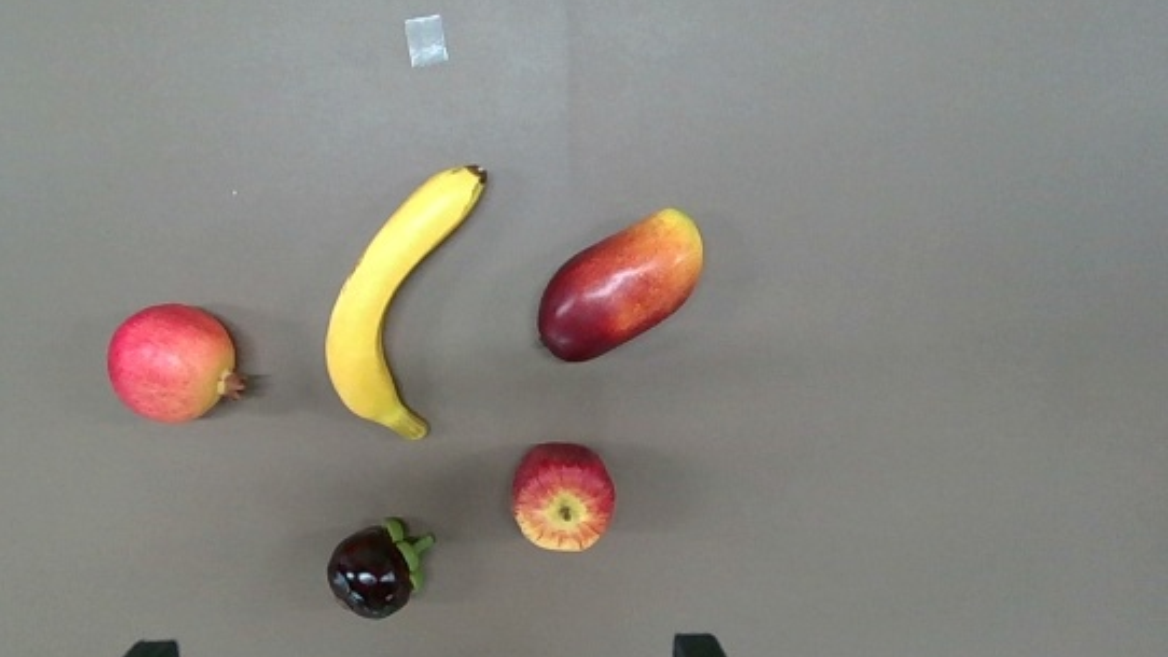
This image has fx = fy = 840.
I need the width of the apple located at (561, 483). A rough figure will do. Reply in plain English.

The width across the apple located at (561, 483) works out to 3 inches.

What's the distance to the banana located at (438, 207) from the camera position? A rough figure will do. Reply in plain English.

In this image, the depth of the banana located at (438, 207) is roughly 21 inches.

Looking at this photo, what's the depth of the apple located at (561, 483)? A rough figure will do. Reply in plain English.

The photo places the apple located at (561, 483) at a depth of 21 inches.

